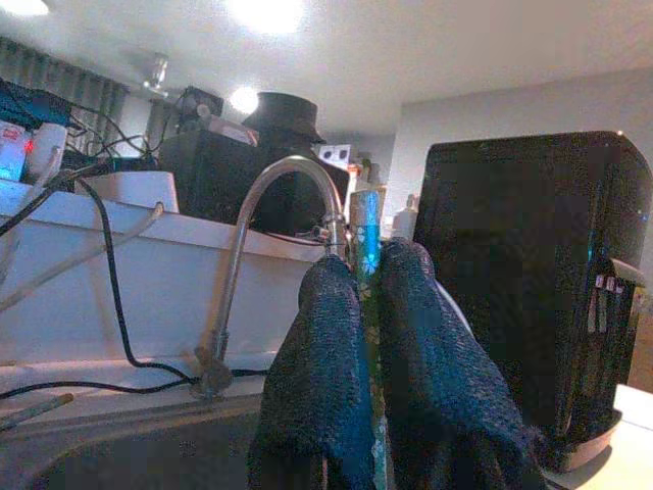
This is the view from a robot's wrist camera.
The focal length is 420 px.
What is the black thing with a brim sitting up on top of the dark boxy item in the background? It looks like a black hat.
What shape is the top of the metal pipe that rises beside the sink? It curves over in a rounded arch, like an upside-down U.
Find the depth of the thin blue-green patterned stick near [365, 230]. 3.9 in.
What depth does the camera see the spot at pixel [510, 190] at? 21.1 in.
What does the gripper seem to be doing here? It seems to be holding a thin patterned stick upright between its two fingers near a sink.
